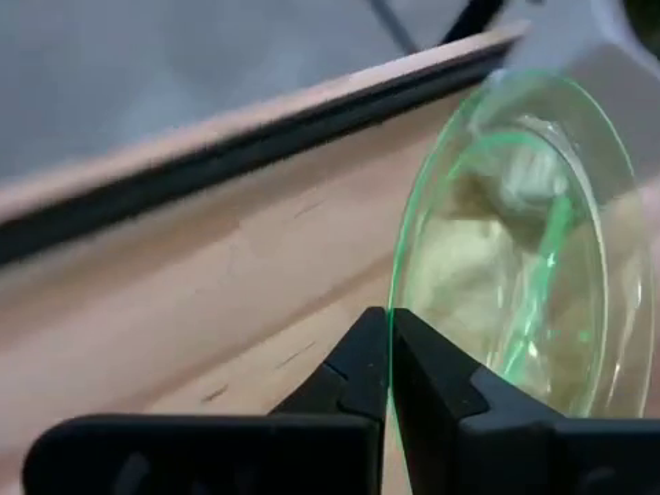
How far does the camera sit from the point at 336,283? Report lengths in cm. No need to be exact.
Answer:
It's roughly 26 centimetres from the lens.
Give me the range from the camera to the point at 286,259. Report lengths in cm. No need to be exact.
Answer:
Its depth is about 26 centimetres.
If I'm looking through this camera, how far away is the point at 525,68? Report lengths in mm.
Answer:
It's about 255 millimetres away.
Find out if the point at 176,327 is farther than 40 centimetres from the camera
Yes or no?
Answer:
No.
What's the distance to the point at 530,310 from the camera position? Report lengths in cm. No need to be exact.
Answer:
Roughly 27 centimetres.
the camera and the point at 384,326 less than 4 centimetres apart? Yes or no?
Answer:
No.
